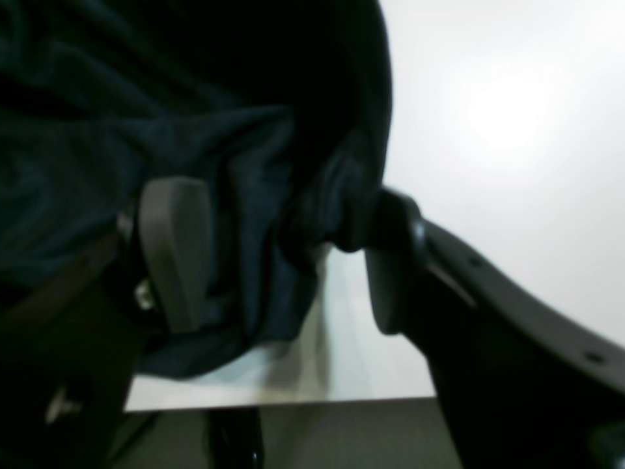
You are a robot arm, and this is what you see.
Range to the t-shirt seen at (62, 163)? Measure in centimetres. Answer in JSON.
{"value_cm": 12.6}
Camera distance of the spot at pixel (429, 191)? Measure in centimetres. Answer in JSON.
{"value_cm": 14.2}
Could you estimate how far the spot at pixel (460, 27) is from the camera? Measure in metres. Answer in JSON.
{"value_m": 0.144}
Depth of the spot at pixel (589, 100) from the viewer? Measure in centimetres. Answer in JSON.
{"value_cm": 14.4}
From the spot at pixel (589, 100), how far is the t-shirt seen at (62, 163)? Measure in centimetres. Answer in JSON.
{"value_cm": 20.1}
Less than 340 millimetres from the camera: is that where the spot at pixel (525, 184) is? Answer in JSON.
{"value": true}
